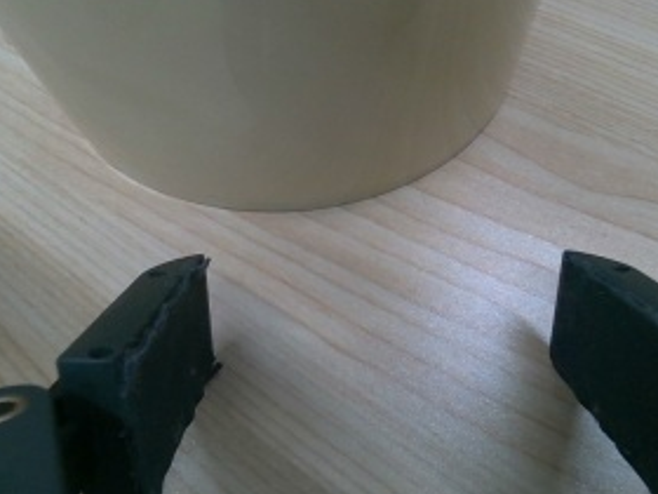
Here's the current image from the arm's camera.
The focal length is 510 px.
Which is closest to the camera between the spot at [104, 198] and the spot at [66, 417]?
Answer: the spot at [66, 417]
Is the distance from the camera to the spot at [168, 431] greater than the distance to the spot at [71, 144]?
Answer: nope
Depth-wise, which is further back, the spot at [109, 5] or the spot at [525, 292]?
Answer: the spot at [525, 292]
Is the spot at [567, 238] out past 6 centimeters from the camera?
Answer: yep
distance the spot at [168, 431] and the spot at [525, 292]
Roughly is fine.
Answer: about 8 centimeters
